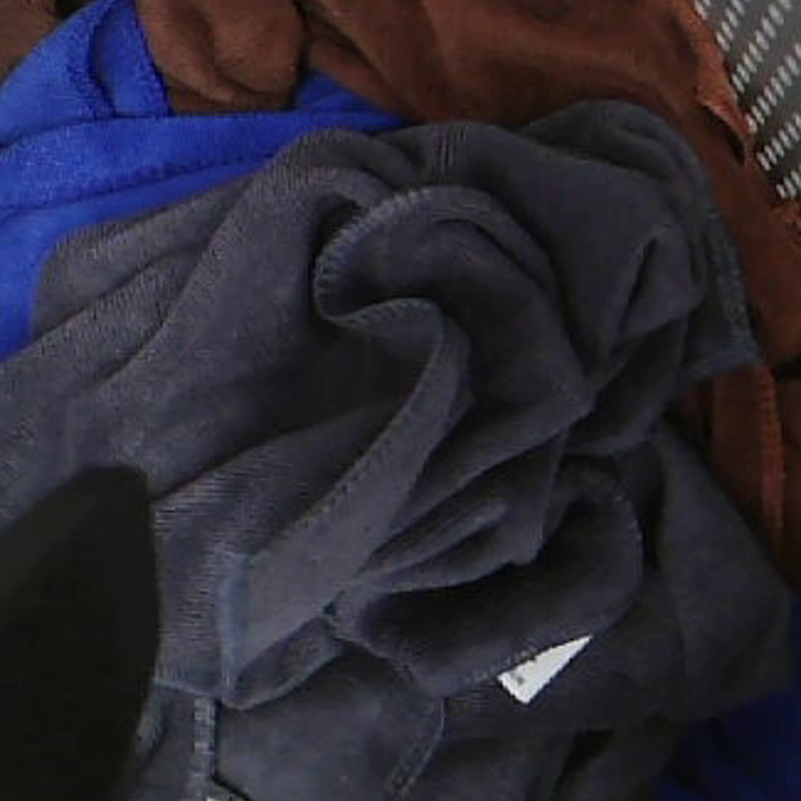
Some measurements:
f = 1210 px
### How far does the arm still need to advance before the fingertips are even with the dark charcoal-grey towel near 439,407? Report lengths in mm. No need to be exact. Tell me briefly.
The dark charcoal-grey towel near 439,407 is 131 millimeters ahead.

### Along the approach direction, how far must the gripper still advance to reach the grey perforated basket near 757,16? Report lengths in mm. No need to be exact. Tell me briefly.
About 173 millimeters along the axis.

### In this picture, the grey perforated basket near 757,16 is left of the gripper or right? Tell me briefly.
Right.

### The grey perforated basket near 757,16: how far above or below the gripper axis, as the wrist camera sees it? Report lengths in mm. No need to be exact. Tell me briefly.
Approximately 20 millimeters up.

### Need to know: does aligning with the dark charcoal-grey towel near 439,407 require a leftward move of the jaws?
Yes.

